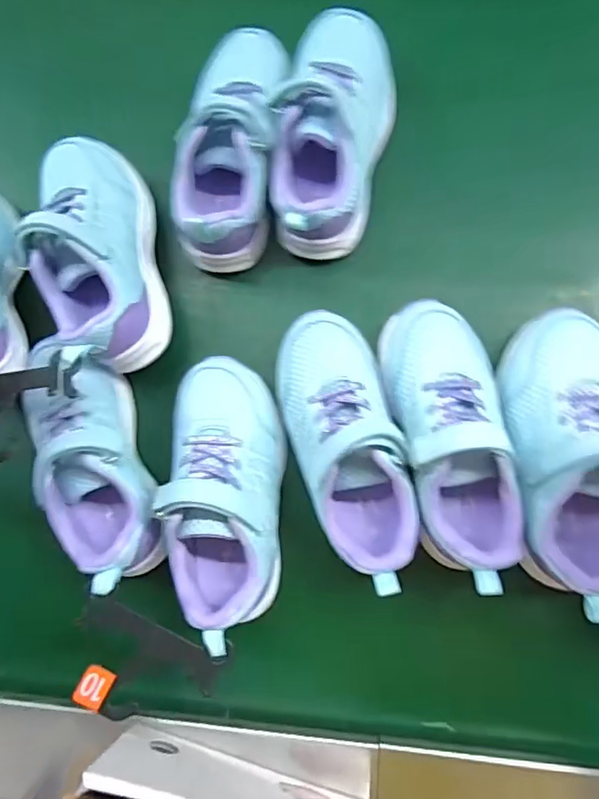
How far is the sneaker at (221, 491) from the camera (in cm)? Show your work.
Edge pixels: (227, 357), (211, 656)
Actual span parallel to the image plane ≈ 21.2 cm
Apparent span = sqrt((227 - 211)^2 + (656 - 357)^2) = 299 px
Focal length ≈ 550 px
Distance from the camera = focal length * actual span / apparent span = 550 * 21.2 / 299 = 39.0 cm
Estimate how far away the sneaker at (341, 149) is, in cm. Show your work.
Edge pixels: (362, 12), (294, 255)
Actual span parallel to the image plane ≈ 19.2 cm
Apparent span = sqrt((362 - 294)^2 + (255 - 12)^2) = 252 px
Distance from the camera = focal length * actual span / apparent span = 550 * 19.2 / 252 = 41.9 cm
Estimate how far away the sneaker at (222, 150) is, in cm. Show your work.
Edge pixels: (242, 28), (211, 273)
Actual span parallel to the image plane ≈ 19.1 cm
Apparent span = sqrt((242 - 211)^2 + (273 - 28)^2) = 247 px
Distance from the camera = focal length * actual span / apparent span = 550 * 19.1 / 247 = 42.5 cm
